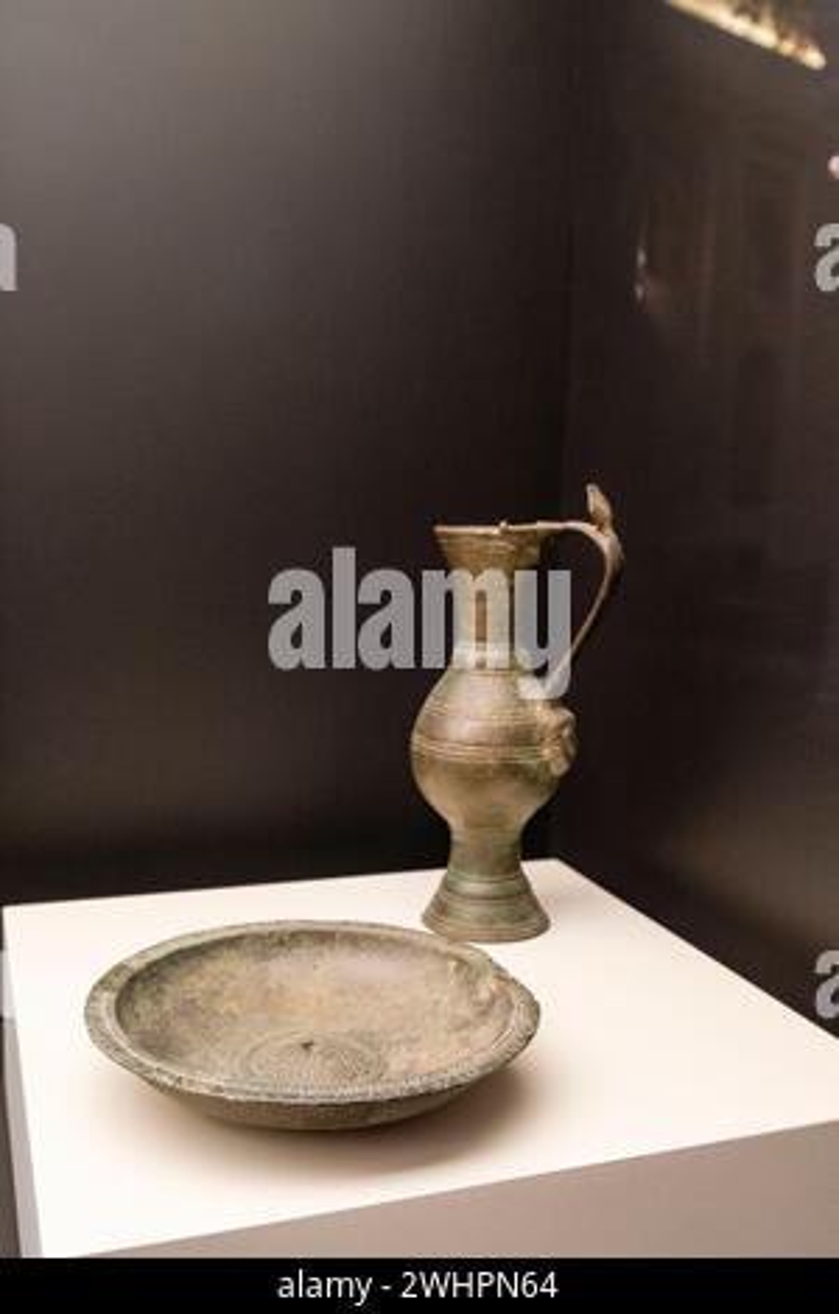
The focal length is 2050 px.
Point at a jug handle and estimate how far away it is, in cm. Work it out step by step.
Pixel: (611, 566)
Endpoints: (552, 694), (597, 487)
Apparent size = sqrt((597 - 552)**2 + (694 - 487)**2) = 212 px
Actual size ~ 12.6 cm
Distance = focal length * actual size / apparent size = 2050 * 12.6 / 212 = 121.8 cm
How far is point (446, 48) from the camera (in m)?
1.380
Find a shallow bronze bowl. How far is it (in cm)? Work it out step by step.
Pixel: (311, 1019)
Endpoints: (88, 1019), (535, 1024)
Apparent size = sqrt((535 - 88)**2 + (1024 - 1019)**2) = 447 px
Actual size ~ 24.2 cm
Distance = focal length * actual size / apparent size = 2050 * 24.2 / 447 = 111.0 cm
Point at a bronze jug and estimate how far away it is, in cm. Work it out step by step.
Pixel: (496, 728)
Endpoints: (474, 935), (524, 526)
Apparent size = sqrt((524 - 474)**2 + (935 - 526)**2) = 412 px
Actual size ~ 24.9 cm
Distance = focal length * actual size / apparent size = 2050 * 24.9 / 412 = 123.9 cm
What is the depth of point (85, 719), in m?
1.349
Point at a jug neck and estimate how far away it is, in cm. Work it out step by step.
Pixel: (488, 588)
Endpoints: (479, 669), (490, 526)
Apparent size = sqrt((490 - 479)**2 + (669 - 526)**2) = 143 px
Actual size ~ 8.7 cm
Distance = focal length * actual size / apparent size = 2050 * 8.7 / 143 = 124.7 cm
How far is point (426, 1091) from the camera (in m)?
0.983
